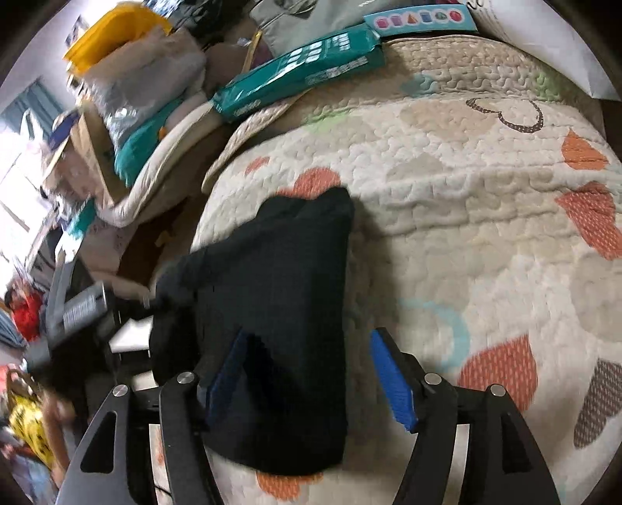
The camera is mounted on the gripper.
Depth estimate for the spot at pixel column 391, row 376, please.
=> 84 millimetres
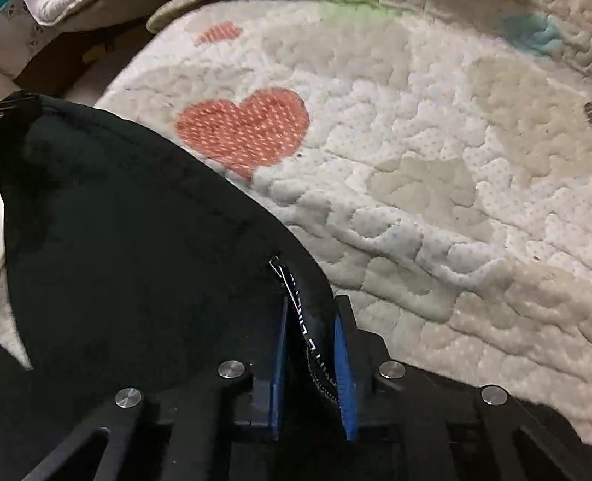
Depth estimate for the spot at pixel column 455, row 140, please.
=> 179 millimetres
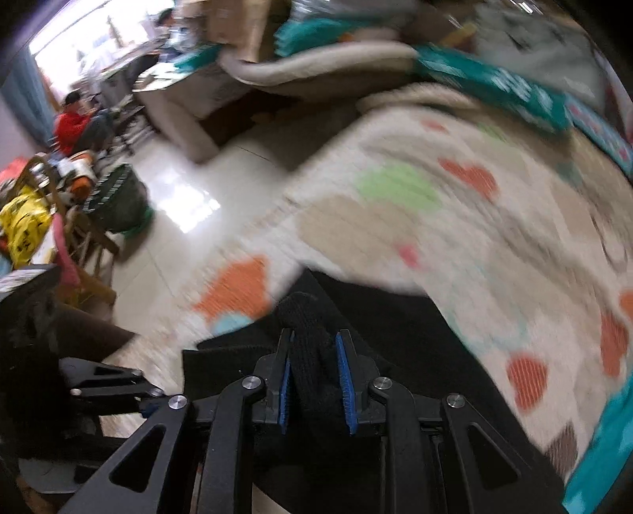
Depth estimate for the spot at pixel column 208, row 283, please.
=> 245 millimetres
